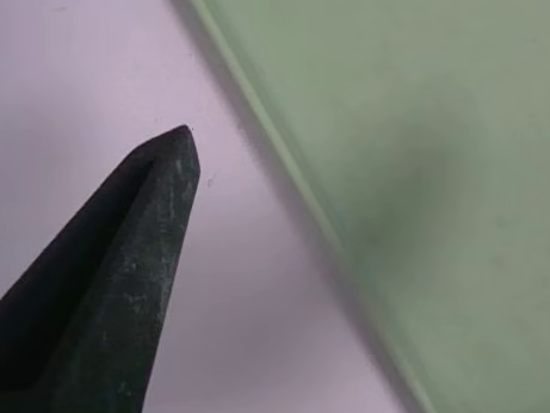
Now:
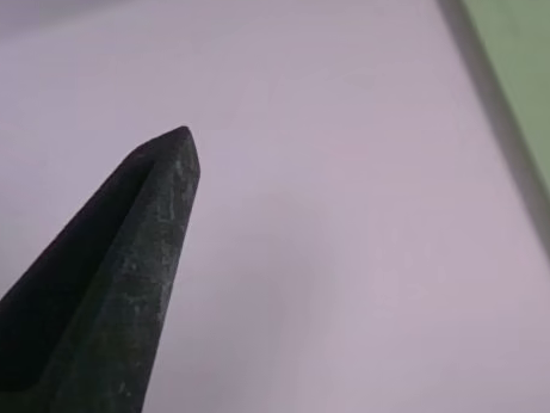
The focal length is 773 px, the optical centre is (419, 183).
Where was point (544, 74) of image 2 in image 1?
[339, 82]
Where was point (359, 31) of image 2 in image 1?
[40, 51]
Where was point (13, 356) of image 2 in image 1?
on the gripper
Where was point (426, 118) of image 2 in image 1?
hidden
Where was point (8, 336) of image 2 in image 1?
on the gripper
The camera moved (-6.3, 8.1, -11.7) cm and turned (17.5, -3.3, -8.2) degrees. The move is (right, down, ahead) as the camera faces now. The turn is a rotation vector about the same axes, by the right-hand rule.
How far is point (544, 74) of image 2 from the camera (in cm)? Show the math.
Same point in image 1: (339, 82)
Lens distortion: small
Corrected for the turn = (339, 82) rotated by (-17.5, 3.3, 8.2) degrees = (382, 312)
Shift in y = 312 - 74 = 238 px
Pixels from centre = 312 - 183 = 129 px
Depth = (focal length * move down - pixels from centre * move ahead) / shift = (773 * 8.1 - 129 * (-11.7)) / 238 = (6261.3 - (-1509.3)) / 238 = 7770.6 / 238 = 32.6 cm
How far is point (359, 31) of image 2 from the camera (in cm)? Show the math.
Same point in image 1: (40, 51)
Lens distortion: small
Corrected for the turn = (40, 51) rotated by (-17.5, 3.3, 8.2) degrees = (104, 241)
Shift in x = 104 - 359 = -255 px
Pixels from centre = 104 - 419 = -315 px
Depth = (focal length * move right - pixels from centre * move ahead) / shift = (773 * (-6.3) - (-315) * (-11.7)) / (-255) = (-4869.9 - 3685.5) / (-255) = -8555.4 / (-255) = 33.6 cm
